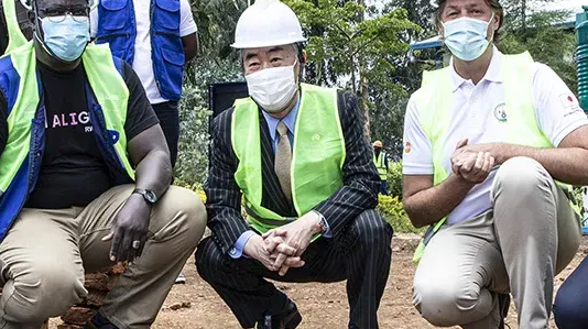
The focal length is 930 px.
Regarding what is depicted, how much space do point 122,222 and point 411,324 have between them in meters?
1.94

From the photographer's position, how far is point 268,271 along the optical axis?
12.1 feet

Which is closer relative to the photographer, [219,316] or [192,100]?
[219,316]

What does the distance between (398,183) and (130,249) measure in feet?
33.2

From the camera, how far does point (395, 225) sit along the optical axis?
9.06 meters

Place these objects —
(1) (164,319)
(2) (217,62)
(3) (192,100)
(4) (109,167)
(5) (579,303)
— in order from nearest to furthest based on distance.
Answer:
1. (5) (579,303)
2. (4) (109,167)
3. (1) (164,319)
4. (3) (192,100)
5. (2) (217,62)

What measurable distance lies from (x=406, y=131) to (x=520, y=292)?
0.78 m

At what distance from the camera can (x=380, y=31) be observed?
58.3 ft

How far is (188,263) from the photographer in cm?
722

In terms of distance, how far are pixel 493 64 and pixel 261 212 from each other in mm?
1099

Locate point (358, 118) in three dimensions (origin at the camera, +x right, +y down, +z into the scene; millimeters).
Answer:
(260, -186, 3721)

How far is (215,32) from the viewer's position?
54.0 feet

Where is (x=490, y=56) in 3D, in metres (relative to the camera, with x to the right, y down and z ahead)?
(0.74, -0.40, 3.45)

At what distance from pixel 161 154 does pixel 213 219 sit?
0.34 metres

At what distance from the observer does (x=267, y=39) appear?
3652 millimetres

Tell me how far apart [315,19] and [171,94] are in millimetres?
12603

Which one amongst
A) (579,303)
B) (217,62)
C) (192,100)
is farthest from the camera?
(217,62)

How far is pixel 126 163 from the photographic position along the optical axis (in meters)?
3.61

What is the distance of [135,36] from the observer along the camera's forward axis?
5.22 meters

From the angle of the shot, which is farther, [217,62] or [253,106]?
[217,62]

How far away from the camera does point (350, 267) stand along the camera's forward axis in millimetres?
3594

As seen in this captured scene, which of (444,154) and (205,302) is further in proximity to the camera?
(205,302)

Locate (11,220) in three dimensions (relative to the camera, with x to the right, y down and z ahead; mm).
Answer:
(-1029, 205, 3396)
